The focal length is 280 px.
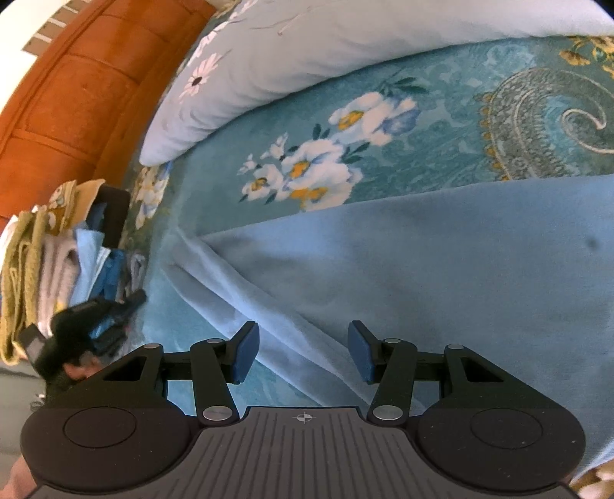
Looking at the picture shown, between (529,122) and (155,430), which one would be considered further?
(529,122)

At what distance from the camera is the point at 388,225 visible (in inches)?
8.14

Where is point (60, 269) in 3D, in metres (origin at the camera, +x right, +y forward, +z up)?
(-0.444, 0.384, -0.014)

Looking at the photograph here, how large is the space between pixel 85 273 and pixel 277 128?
1.324 feet

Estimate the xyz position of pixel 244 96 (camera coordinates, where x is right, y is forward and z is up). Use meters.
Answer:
(-0.083, 0.350, 0.234)

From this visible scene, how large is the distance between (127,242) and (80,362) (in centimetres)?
43.2

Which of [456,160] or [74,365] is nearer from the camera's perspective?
[456,160]

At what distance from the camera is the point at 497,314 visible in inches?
5.45

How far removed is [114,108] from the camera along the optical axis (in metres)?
0.753

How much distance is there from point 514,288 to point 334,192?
16.9 cm

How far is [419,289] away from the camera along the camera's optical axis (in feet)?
0.587

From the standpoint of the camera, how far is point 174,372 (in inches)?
3.24

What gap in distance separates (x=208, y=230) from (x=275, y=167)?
0.420ft

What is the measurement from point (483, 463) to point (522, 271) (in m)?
0.141

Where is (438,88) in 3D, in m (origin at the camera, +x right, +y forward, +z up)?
(0.121, 0.203, 0.156)

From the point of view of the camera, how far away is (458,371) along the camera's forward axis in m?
0.069

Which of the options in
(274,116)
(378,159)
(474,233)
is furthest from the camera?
(274,116)

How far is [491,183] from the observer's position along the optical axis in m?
0.157

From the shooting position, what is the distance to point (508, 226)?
0.477 ft

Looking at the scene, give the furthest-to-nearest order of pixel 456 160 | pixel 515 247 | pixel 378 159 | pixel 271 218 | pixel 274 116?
pixel 274 116
pixel 271 218
pixel 378 159
pixel 456 160
pixel 515 247

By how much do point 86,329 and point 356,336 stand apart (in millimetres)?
319

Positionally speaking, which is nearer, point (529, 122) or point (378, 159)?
point (529, 122)

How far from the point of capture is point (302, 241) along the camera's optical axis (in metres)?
0.257
